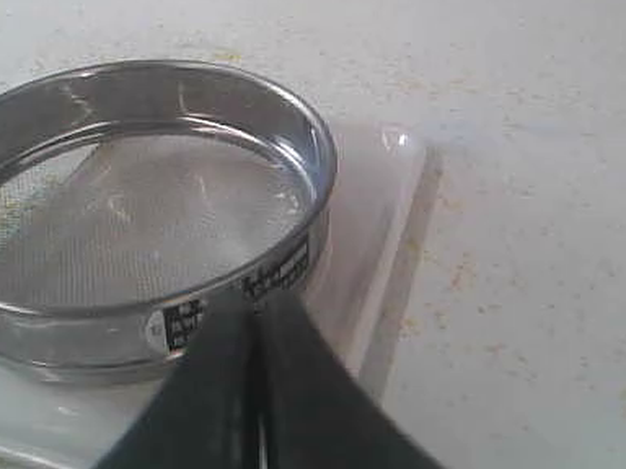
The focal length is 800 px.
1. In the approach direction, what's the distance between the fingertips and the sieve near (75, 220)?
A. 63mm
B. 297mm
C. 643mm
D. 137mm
B.
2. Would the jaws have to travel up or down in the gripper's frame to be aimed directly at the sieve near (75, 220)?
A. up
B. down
B.
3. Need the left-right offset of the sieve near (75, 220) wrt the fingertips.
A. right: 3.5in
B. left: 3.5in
B.
